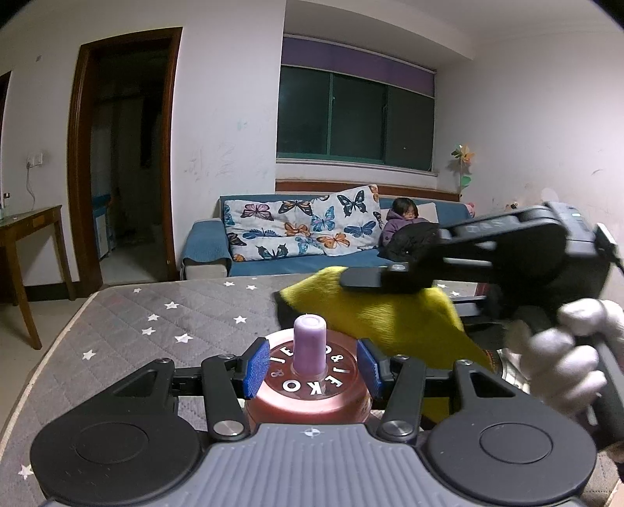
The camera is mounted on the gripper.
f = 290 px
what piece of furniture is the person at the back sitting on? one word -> sofa
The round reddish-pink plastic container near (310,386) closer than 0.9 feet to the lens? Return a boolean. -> true
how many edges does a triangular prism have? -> nine edges
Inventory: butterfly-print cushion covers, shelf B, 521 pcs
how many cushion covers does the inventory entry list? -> The entry lists 521 pcs.
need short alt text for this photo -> Robot gripper holding a pink lidded container in a living room
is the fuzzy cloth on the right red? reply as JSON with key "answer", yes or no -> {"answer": "no"}
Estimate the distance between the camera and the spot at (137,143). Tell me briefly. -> Around 10.1 feet.
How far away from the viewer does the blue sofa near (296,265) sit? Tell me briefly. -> 5.6 feet or so.
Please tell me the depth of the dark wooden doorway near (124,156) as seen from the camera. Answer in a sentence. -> That's 10.1 feet.
